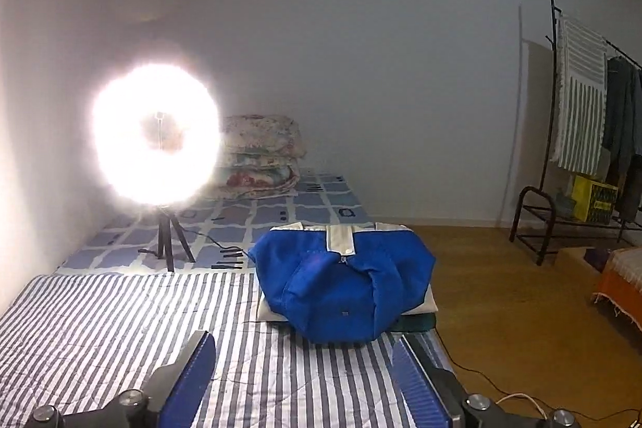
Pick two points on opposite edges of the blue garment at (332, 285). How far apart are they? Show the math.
Physical size ≈ 29.0 cm
Edge pixels: (260, 285), (426, 286)
Apparent size = √((426 − 260)² + (286 − 285)²) = 166 px
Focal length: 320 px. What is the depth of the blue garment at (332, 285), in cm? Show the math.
Depth = focal length × physical size ÷ apparent size = 320 × 29.0 ÷ 166 = 55.9 cm
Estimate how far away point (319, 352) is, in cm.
51.9
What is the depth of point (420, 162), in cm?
177.9
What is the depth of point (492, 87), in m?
1.546
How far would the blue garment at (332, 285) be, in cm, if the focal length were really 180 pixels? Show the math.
Depth = focal length × physical size ÷ apparent size = 180 × 29.0 ÷ 166 = 31.4 cm
